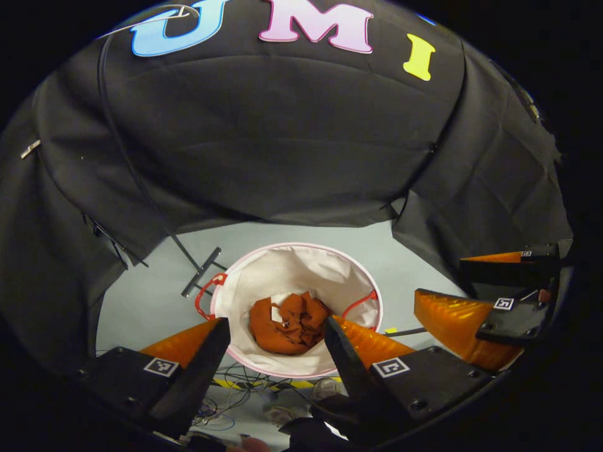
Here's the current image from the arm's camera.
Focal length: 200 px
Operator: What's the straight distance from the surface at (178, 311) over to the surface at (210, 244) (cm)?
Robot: 45.2 cm
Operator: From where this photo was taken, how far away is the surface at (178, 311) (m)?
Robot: 0.774 m
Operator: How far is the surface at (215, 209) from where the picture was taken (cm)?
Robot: 85.3 cm
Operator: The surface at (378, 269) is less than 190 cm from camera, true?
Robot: yes
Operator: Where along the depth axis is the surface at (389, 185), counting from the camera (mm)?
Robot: 969 mm
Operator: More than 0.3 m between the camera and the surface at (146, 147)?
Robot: yes
